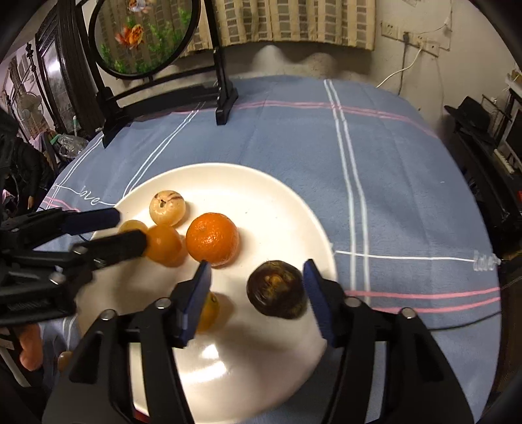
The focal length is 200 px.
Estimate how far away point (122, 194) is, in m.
0.26
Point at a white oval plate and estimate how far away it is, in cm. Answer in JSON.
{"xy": [240, 370], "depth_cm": 11.8}
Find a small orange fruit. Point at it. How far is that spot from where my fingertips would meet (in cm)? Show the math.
Where the fingertips would meet: pixel (260, 268), depth ≈ 12.9 cm
Small orange fruit: pixel (212, 236), depth ≈ 15.3 cm
Forward = object depth - fingertip depth = 15.3 - 12.9 = 2.4 cm
Right of the fingertips ≈ -3.7 cm
Down from the fingertips ≈ -1.9 cm
Straight-line distance = sqrt(forward^2 + right^2 + down^2) = sqrt(2.4^2 + (-3.7)^2 + (-1.9)^2) = 4.8 cm
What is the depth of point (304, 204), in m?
0.17
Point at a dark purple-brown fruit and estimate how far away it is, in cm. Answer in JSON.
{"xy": [274, 287], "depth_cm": 13.2}
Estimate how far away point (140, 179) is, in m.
0.27
